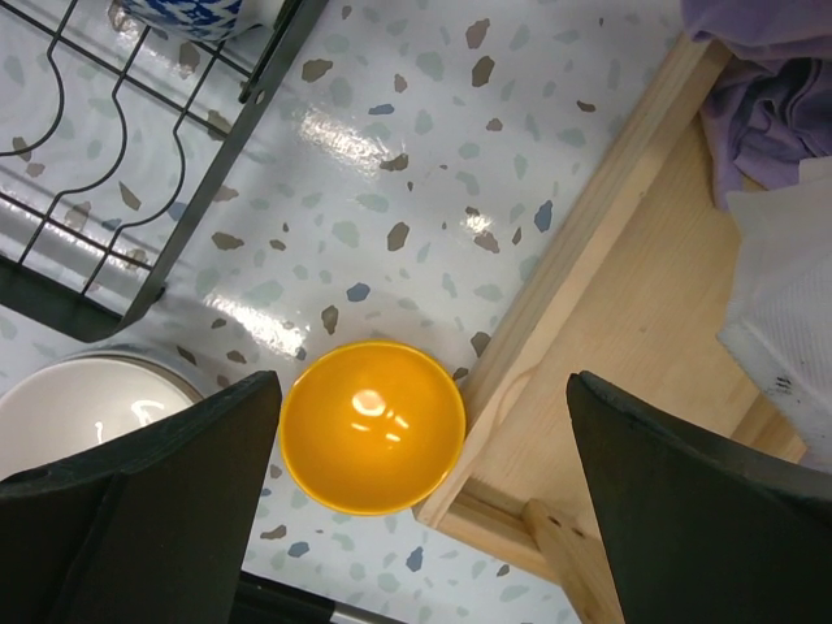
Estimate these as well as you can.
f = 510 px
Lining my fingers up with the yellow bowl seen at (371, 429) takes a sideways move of 3.5 cm to the left.
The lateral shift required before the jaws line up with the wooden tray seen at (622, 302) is 14.4 cm to the right.
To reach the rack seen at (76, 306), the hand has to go left.
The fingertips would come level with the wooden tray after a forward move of 16.6 cm.
